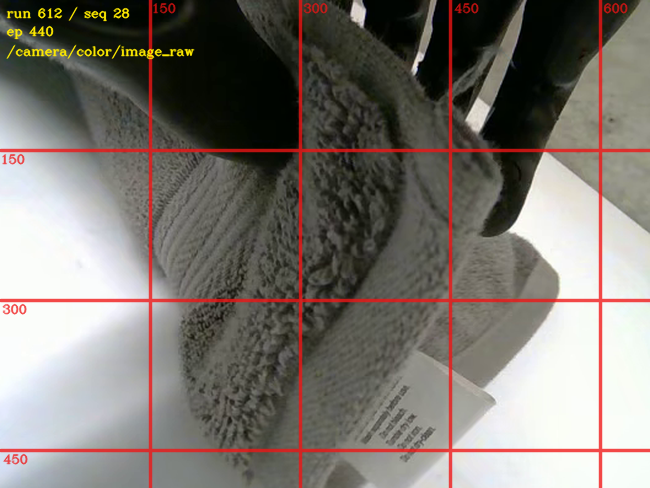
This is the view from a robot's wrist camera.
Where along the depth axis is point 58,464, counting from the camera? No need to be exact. 14 cm
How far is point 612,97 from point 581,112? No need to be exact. 4 cm
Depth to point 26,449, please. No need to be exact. 14 cm
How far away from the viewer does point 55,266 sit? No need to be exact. 18 cm
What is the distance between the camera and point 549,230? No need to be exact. 45 cm
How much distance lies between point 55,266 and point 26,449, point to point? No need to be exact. 7 cm
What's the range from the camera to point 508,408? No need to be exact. 24 cm
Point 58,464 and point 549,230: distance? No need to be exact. 43 cm
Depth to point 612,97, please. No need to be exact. 59 cm
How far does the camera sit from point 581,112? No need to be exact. 61 cm
